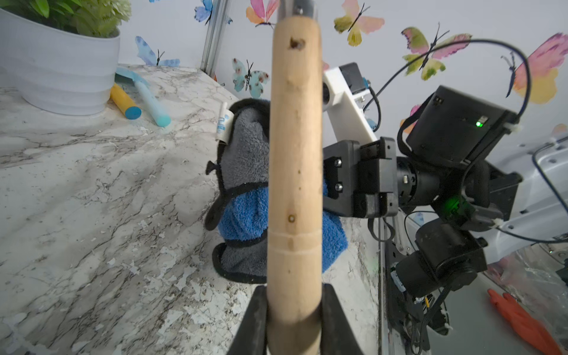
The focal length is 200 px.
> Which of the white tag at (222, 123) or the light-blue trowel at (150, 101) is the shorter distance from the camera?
the white tag
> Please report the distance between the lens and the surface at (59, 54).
23.4 centimetres
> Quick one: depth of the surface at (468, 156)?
16.7 centimetres
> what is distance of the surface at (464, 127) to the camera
16.3 centimetres
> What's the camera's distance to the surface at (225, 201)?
15.7 centimetres
